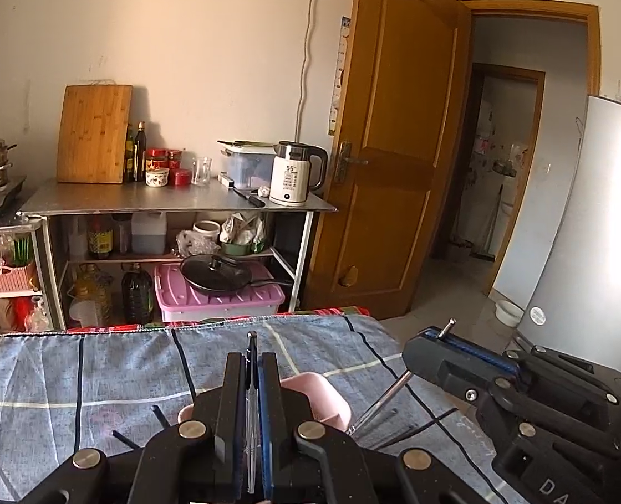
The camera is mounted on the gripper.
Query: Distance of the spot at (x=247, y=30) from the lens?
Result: 1.33 m
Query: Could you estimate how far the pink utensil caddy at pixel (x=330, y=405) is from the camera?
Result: 0.31 m
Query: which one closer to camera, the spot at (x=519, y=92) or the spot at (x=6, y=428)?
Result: the spot at (x=6, y=428)
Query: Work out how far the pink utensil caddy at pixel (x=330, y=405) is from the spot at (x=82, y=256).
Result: 1.38 m
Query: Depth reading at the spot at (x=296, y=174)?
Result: 1.26 m
